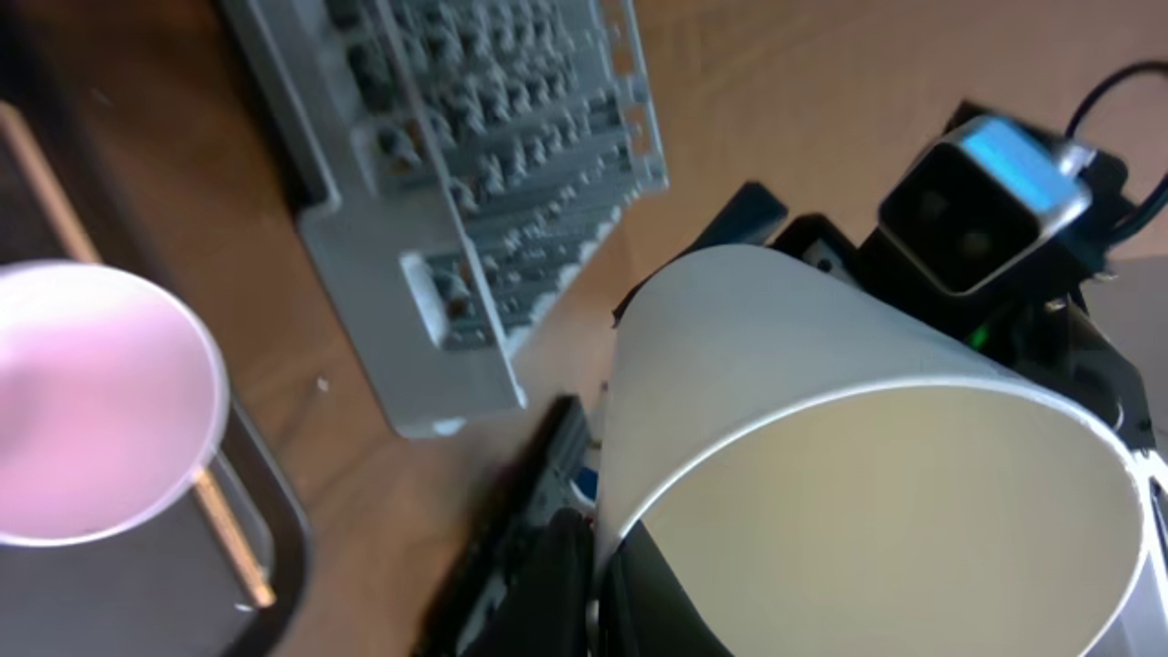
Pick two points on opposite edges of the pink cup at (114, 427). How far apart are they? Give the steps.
Real size ≈ 7.5 cm
Edges: (114, 271), (114, 533)
Size in pixels = 533 - 271 = 262 px
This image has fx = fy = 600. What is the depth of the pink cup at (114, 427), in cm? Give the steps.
Distance = focal length · real size / size in pixels = 600 · 7.5 / 262 = 17.2 cm
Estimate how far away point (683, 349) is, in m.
0.097
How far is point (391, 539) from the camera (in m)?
0.389
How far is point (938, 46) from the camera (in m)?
0.723
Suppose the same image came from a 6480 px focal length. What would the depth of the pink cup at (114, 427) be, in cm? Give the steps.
Distance = focal length · real size / size in pixels = 6480 · 7.5 / 262 = 185.5 cm
